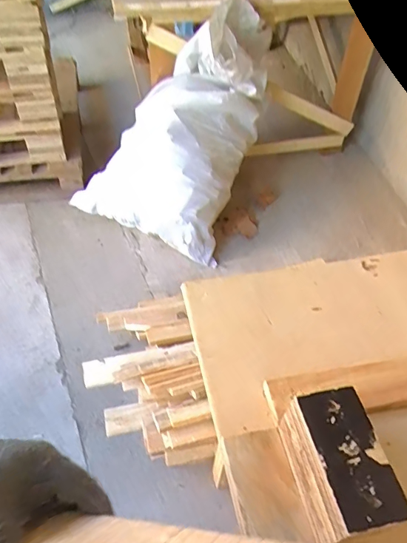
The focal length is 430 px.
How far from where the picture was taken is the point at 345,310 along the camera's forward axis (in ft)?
1.908

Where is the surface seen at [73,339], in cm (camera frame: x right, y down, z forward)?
(-37.9, 20.0, 125.6)

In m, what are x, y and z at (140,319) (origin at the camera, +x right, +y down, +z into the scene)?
(-0.165, 0.127, 1.125)

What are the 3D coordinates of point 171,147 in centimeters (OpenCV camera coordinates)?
(-10.0, -38.2, 135.3)

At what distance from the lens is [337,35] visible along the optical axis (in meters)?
2.102

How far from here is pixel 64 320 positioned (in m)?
1.319

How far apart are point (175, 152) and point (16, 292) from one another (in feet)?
2.176

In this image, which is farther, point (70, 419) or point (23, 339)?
point (23, 339)

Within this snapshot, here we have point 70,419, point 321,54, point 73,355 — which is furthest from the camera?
point 321,54

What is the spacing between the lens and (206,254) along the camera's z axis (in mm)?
1460

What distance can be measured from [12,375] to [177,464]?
1.696ft

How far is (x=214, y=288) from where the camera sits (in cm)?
59.5

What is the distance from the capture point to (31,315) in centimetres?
129.1

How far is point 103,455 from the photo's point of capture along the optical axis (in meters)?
1.045

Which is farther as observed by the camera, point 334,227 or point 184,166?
point 334,227

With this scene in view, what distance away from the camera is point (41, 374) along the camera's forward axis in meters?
1.158

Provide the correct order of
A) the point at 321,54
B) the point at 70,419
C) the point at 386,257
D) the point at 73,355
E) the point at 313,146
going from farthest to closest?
the point at 321,54, the point at 313,146, the point at 73,355, the point at 70,419, the point at 386,257

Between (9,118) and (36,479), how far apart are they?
1.753m

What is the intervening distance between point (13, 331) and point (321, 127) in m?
1.437

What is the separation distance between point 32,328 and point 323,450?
1.075m

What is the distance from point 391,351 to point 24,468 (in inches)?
17.39

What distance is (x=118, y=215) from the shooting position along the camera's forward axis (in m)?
1.500

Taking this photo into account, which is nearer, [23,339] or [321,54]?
[23,339]
